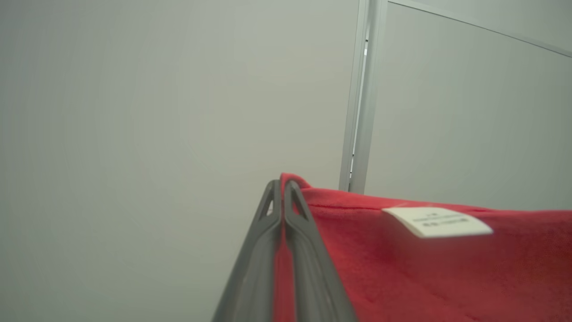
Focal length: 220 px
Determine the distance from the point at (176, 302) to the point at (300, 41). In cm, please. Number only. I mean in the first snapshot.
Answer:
67.2
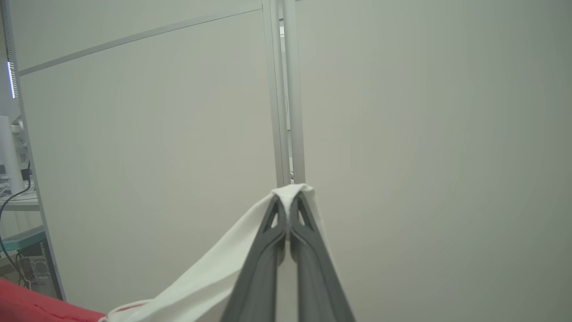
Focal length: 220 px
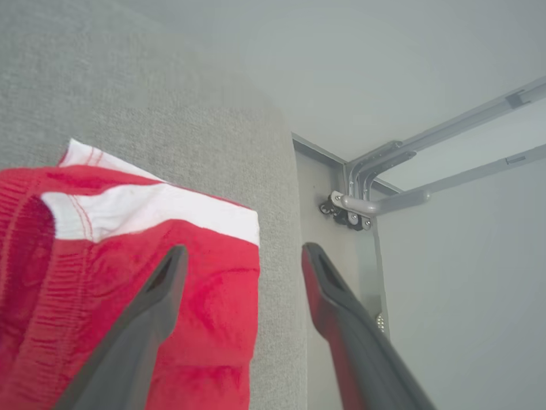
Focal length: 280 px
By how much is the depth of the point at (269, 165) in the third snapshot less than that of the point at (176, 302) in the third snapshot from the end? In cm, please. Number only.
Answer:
23.8
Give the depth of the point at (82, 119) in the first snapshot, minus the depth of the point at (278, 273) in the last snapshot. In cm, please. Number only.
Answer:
19.2
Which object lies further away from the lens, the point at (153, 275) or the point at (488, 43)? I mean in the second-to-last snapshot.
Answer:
point at (153, 275)
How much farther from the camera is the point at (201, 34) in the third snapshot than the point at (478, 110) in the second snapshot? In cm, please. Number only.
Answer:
9.2
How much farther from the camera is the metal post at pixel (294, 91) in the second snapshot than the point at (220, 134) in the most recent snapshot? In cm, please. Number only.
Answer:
28.1
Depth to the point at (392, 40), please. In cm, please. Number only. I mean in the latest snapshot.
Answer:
50.5
